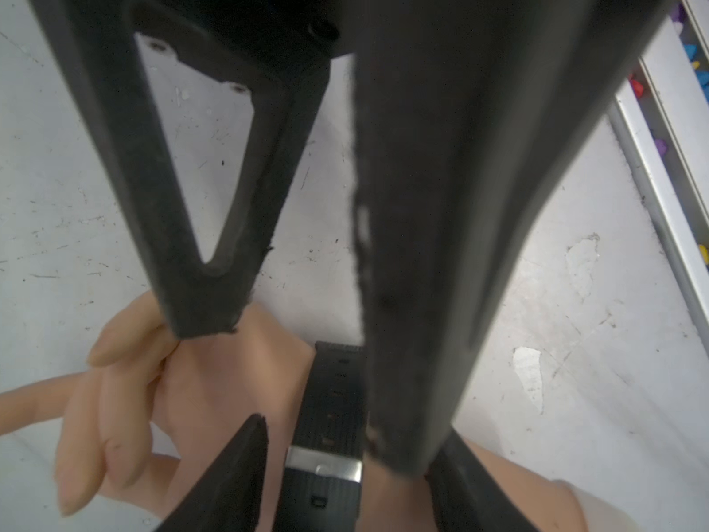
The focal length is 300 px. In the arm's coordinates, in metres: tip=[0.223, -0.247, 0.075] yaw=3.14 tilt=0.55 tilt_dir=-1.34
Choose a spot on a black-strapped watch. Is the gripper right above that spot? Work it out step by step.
Black-strapped watch: pixel (322, 475)
Where the gripper would land: (349, 430)
Offset right in the picture ≈ -0.006 m
Offset up in the picture ≈ -0.006 m
Picture right, in the arm's axes = (cos(yaw), sin(yaw)) = (cos(3.14), sin(3.14)) = (-1.000, 0.002)
Picture up, in the arm's axes = (-sin(yaw), cos(yaw)) = (-0.002, -1.000)
Move = offset right * picture right + offset up * picture up = -0.006 * (-1.000, 0.002) + (-0.006) * (-0.002, -1.000) = (0.006, 0.006) m
Goal = tip + move = (0.223, -0.247) + (0.006, 0.006) = (0.229, -0.241) m
Length of the move = sqrt(0.006^2 + 0.006^2) = 0.008 m
Lined up (within 0.02 m)? 0.008 < 0.02, so yes
